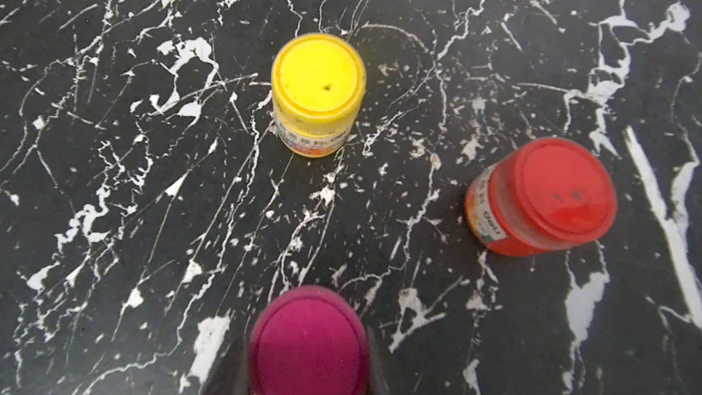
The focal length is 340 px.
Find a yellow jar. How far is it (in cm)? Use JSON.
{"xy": [317, 65], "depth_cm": 11.6}
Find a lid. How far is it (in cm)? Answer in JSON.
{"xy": [307, 341], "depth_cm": 8.7}
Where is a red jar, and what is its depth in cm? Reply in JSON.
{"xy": [541, 201], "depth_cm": 10.6}
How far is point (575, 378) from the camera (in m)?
0.121
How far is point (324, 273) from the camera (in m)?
0.128
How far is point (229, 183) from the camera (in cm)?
13.7
